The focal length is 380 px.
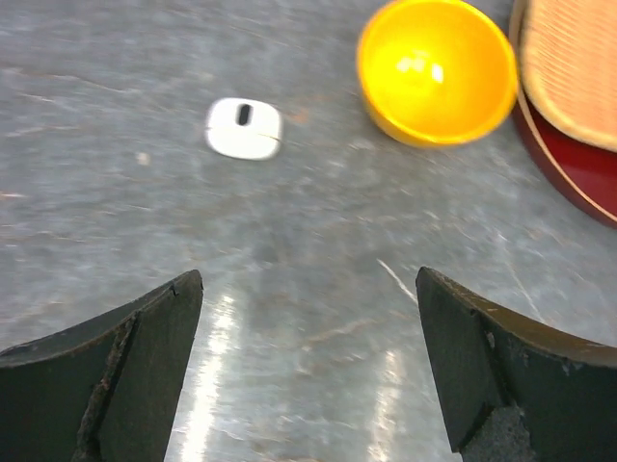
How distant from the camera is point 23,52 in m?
0.300

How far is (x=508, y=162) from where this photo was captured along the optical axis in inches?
12.42

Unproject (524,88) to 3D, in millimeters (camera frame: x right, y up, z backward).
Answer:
(167, 115, -296)

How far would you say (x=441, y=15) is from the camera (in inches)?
10.75

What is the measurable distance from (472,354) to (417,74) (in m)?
0.252

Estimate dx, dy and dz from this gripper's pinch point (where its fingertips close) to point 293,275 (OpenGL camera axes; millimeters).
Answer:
(-14, -14, -138)

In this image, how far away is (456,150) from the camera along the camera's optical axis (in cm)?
31.4

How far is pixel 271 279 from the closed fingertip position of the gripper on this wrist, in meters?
0.141

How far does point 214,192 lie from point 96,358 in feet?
0.741

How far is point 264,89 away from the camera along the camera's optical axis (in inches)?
12.20

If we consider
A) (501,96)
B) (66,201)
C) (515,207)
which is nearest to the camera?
(501,96)

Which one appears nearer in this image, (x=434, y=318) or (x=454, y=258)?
(x=434, y=318)

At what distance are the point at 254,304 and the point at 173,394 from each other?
16.3 centimetres

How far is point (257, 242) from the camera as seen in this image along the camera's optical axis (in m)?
0.289

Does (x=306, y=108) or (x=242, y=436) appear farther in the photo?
(x=306, y=108)

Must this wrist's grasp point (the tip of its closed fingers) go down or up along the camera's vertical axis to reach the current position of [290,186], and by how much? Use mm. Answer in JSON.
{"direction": "up", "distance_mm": 55}

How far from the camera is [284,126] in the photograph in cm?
30.6

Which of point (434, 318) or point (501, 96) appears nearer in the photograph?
point (434, 318)

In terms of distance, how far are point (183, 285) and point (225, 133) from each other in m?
0.176

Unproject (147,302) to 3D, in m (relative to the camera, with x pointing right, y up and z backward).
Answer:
(-0.048, -0.020, -0.108)

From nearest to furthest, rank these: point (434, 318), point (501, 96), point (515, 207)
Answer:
point (434, 318)
point (501, 96)
point (515, 207)

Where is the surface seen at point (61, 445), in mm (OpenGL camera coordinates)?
(-47, -39, -69)

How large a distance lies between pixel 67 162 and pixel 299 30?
0.216m

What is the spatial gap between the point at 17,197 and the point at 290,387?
0.249m

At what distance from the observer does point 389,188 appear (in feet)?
0.998

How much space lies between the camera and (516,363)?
7.8 centimetres

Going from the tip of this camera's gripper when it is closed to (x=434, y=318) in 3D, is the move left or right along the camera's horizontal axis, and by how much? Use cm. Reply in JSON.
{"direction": "right", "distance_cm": 4.3}
